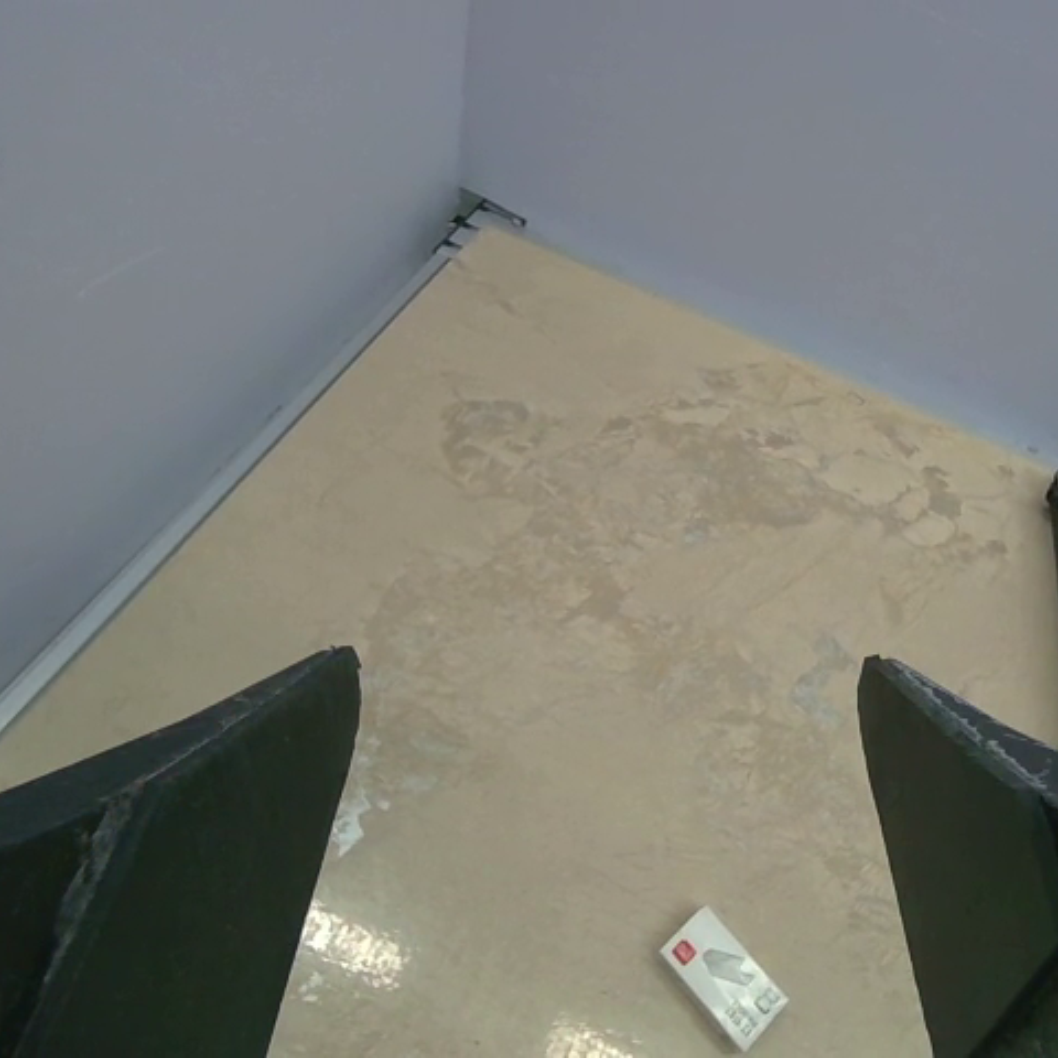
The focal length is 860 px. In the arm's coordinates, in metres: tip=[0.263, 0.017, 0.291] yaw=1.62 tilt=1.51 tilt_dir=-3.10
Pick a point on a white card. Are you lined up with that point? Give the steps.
White card: pixel (726, 977)
Going straight down, the gripper lands at: (487, 991)
Error right in the image ~ 0.101 m
Error up in the image ~ 0.007 m
Image right, in the arm's axes = (cos(yaw), sin(yaw)) = (cos(1.62), sin(1.62)) = (-0.049, 0.999)
Image up, in the arm's axes = (-sin(yaw), cos(yaw)) = (-0.999, -0.049)
Move = error right * image right + error up * image up = 0.101 * (-0.049, 0.999) + 0.007 * (-0.999, -0.049) = (-0.012, 0.101) m
New position = tip + move = (0.263, 0.017) + (-0.012, 0.101) = (0.251, 0.118) m
Length of the move = sqrt((-0.012)**2 + 0.101**2) = 0.102 m
Lined up (within 0.02 m)? 0.102 >= 0.02, so no
